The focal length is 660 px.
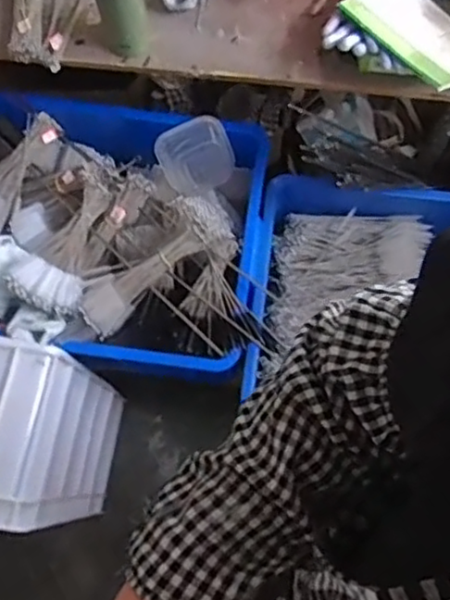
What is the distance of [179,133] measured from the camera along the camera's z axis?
40.76 inches

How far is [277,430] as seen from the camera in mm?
411

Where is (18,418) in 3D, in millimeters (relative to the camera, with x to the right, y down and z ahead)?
(-277, 156, 911)

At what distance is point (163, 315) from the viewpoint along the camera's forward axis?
0.98m

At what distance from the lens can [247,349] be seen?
0.99 m

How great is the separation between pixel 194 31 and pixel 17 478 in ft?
2.17

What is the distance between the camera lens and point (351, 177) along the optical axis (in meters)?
0.94

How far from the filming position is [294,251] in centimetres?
115.7

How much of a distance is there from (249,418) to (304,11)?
710 millimetres

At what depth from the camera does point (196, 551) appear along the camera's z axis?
0.41m

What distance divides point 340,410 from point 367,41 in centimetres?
60.7

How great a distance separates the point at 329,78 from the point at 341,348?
0.64m

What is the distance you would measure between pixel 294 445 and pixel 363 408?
0.05 meters

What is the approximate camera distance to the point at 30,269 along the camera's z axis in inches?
37.21

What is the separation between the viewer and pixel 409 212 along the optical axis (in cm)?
112.3

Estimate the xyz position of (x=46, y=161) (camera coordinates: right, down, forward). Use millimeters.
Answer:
(-312, -246, 1151)

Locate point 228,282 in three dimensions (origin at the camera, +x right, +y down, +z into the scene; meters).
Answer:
(0.006, -0.029, 0.993)
